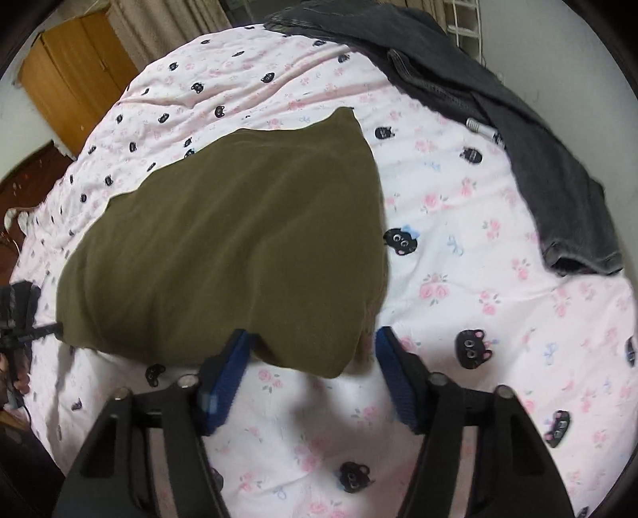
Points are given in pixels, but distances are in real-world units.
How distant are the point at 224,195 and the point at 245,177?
0.028 meters

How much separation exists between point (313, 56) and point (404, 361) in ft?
1.786

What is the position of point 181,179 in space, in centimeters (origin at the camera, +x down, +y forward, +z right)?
(-12.6, 30.0, -18.7)

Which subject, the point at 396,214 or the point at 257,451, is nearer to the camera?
the point at 257,451

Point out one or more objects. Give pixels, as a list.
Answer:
- dark jeans (550,159)

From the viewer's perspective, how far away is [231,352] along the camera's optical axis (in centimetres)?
9.5

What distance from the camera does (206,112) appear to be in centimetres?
44.7

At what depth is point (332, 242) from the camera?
179mm

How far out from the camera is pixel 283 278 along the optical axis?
0.173 metres

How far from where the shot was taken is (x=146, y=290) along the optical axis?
195 mm

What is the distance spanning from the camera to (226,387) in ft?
0.264

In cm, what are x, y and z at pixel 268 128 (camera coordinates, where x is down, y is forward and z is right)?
(-23.1, 35.8, -7.4)

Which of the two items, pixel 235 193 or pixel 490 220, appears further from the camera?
pixel 235 193

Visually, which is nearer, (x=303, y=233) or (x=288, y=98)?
(x=303, y=233)

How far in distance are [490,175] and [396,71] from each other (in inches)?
10.42

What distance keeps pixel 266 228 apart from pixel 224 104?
0.434 metres

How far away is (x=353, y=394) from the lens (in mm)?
152

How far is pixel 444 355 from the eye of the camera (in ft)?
0.454
